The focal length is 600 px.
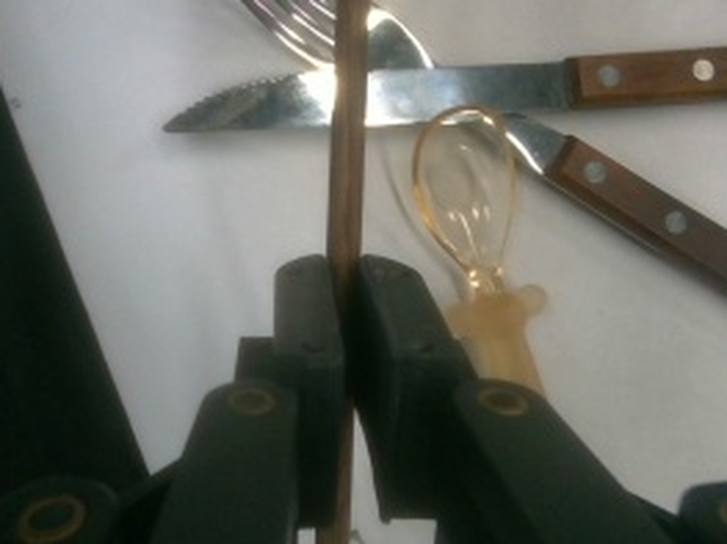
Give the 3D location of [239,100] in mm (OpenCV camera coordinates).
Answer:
(-31, -43, 148)

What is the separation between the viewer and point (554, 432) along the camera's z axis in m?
0.064

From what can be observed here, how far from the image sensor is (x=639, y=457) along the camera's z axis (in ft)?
0.601

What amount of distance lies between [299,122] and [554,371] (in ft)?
0.325

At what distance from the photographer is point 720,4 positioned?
186 millimetres

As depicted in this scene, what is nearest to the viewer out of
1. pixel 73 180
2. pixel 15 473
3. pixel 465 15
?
pixel 73 180

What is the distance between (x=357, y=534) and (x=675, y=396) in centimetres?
10.0

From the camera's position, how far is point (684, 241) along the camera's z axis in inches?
6.83

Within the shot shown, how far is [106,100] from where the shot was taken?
15.0cm

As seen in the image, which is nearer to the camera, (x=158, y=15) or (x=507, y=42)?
(x=158, y=15)

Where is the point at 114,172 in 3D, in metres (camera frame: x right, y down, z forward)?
(-0.065, -0.026, 0.151)

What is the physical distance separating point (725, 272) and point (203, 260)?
0.142 m

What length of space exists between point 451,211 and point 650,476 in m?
0.096

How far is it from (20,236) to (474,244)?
145mm

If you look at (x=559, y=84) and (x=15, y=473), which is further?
(x=15, y=473)

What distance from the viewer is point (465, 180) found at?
170mm

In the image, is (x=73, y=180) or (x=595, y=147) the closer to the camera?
(x=73, y=180)

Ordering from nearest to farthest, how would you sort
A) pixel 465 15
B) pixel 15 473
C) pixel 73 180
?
pixel 73 180 → pixel 465 15 → pixel 15 473

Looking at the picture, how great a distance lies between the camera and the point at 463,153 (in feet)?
0.556

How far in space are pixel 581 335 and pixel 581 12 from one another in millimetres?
92

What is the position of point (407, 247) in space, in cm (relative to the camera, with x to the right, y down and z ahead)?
(1.2, -0.7, 16.8)

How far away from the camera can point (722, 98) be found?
0.589 feet

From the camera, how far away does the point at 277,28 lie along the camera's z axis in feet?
0.522
